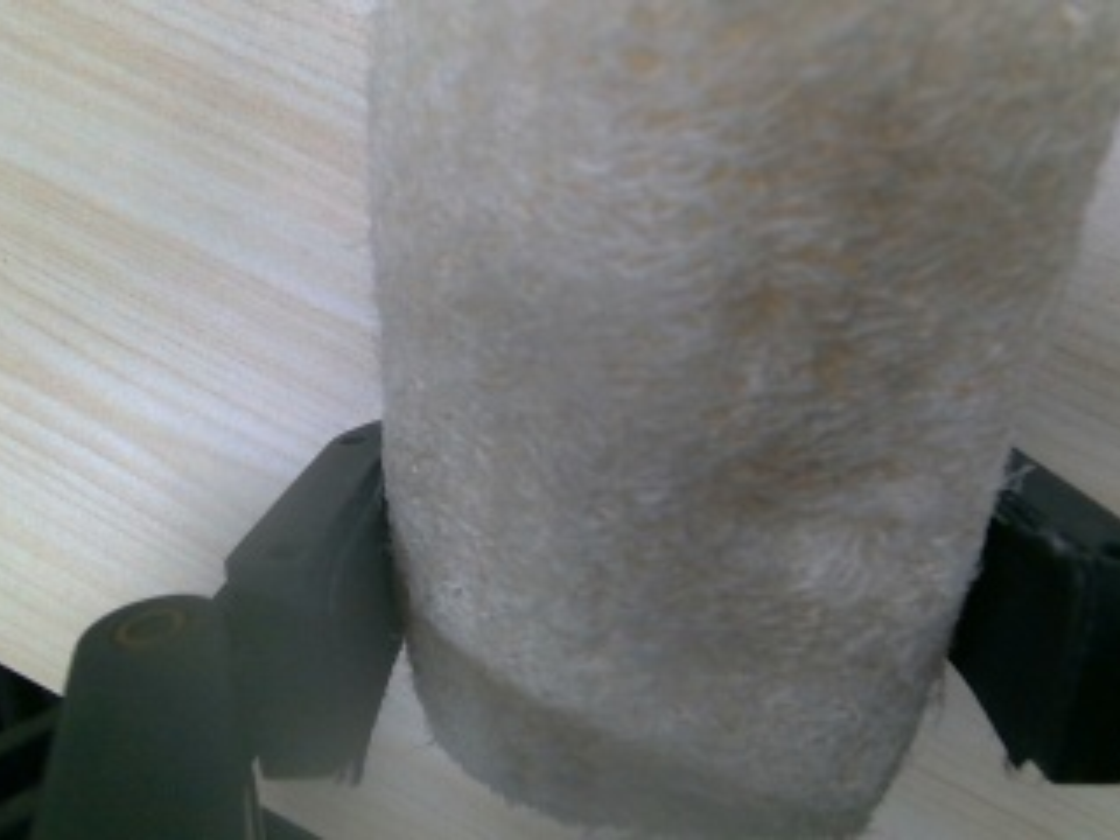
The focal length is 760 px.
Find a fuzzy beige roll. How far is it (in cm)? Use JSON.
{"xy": [726, 404], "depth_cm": 5.4}
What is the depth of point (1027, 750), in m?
0.07
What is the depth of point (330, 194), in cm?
11.9
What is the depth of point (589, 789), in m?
0.07
